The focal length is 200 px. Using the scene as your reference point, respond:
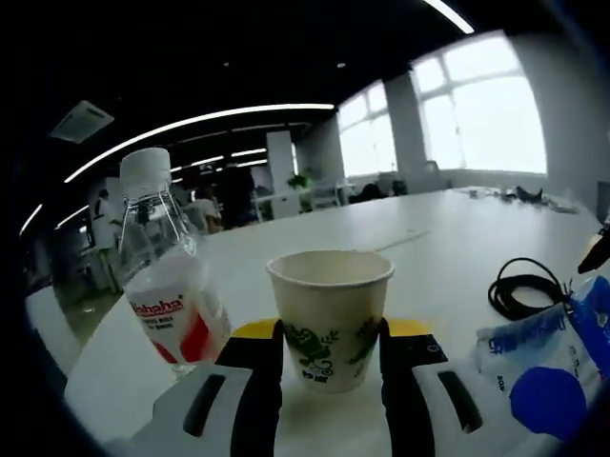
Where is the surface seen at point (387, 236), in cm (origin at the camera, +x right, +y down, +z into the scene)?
(14.4, 0.6, 45.1)

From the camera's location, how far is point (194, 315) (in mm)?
76

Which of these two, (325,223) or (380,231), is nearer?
(380,231)

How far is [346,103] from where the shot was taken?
3.693 meters

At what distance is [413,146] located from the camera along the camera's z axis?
2.553 m

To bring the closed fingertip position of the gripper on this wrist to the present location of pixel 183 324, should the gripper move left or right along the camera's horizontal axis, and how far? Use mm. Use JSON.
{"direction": "left", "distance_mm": 65}

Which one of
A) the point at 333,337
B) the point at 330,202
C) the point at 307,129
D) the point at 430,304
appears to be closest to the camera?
the point at 333,337

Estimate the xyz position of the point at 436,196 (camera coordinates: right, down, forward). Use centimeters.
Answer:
(60.3, -20.4, 96.7)

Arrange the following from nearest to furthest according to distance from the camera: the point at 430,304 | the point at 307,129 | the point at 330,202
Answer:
1. the point at 430,304
2. the point at 330,202
3. the point at 307,129

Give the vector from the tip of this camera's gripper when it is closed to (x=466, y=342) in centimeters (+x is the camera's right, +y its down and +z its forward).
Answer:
(12.7, 4.5, 0.2)

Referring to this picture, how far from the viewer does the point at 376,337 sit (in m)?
0.099

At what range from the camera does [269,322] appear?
98mm

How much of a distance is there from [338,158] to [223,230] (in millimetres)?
3206

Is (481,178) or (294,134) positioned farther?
(294,134)

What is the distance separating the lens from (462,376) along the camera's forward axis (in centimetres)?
4.4

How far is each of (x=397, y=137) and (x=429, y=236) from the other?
2.936 metres

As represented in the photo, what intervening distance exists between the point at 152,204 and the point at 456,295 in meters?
0.284

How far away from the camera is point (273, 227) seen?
0.744 metres

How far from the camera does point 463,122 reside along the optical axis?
1.736m

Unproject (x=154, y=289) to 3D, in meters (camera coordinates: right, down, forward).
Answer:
(-0.077, 0.025, 0.065)

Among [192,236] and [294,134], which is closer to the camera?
[192,236]

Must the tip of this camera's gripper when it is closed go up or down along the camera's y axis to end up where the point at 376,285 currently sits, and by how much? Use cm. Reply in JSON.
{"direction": "up", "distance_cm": 2.8}

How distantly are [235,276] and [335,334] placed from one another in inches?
12.30

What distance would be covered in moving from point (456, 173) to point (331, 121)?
336.8 centimetres

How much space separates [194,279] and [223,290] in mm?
247

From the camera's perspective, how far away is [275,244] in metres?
0.519

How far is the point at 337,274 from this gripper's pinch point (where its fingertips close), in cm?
2.7
